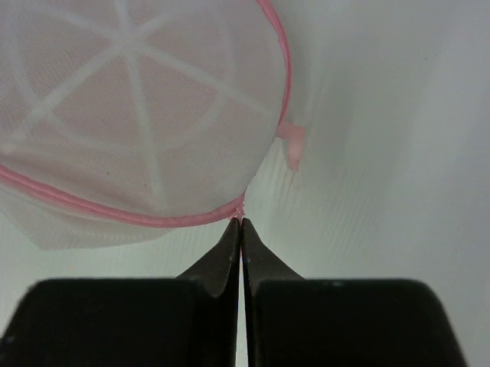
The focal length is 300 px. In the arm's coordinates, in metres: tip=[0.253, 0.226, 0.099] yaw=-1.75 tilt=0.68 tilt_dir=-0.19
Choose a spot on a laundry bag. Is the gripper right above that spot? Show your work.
Laundry bag: pixel (143, 107)
Spot straight below the gripper: (239, 190)
Offset right in the image ~ -0.069 m
Offset up in the image ~ 0.063 m
Image right, in the arm's axes = (cos(yaw), sin(yaw)) = (cos(-1.75), sin(-1.75)) = (-0.178, -0.984)
Image up, in the arm's axes = (-sin(yaw), cos(yaw)) = (0.984, -0.178)
Move = offset right * image right + offset up * image up = -0.069 * (-0.178, -0.984) + 0.063 * (0.984, -0.178) = (0.074, 0.057) m
Goal = tip + move = (0.253, 0.226) + (0.074, 0.057) = (0.327, 0.283) m
Distance to move = sqrt(0.074**2 + 0.057**2) = 0.093 m
Lined up (within 0.02 m)? 0.093 >= 0.02, so no
